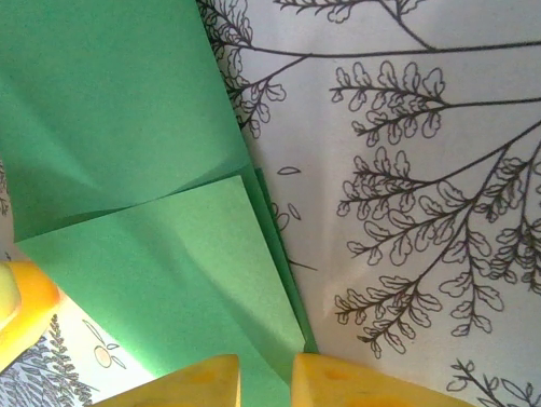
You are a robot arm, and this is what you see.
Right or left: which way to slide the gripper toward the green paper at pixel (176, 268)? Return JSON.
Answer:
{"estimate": "left"}
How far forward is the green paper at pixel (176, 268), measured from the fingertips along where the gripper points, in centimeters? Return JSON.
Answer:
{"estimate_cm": 1.9}
